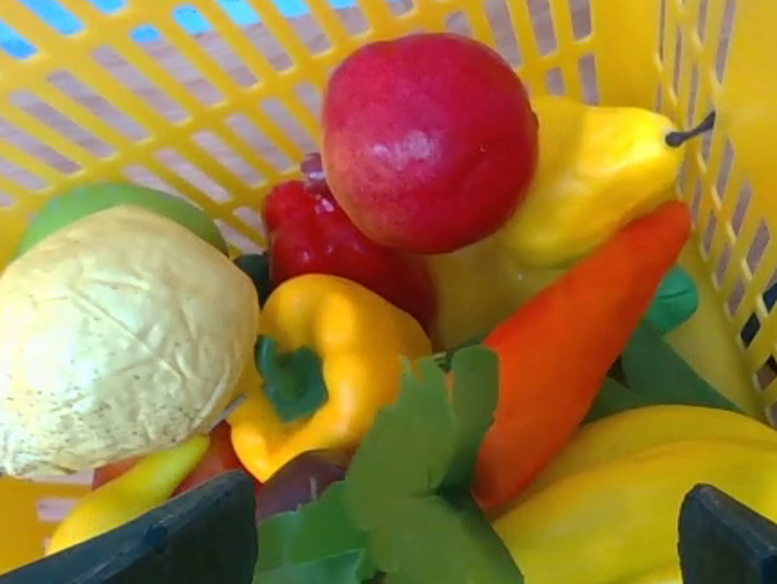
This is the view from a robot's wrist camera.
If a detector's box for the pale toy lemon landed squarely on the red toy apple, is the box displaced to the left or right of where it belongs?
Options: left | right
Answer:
right
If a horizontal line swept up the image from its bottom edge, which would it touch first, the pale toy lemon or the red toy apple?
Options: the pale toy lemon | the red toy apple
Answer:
the pale toy lemon
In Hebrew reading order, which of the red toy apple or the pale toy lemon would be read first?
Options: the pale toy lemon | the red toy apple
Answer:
the red toy apple
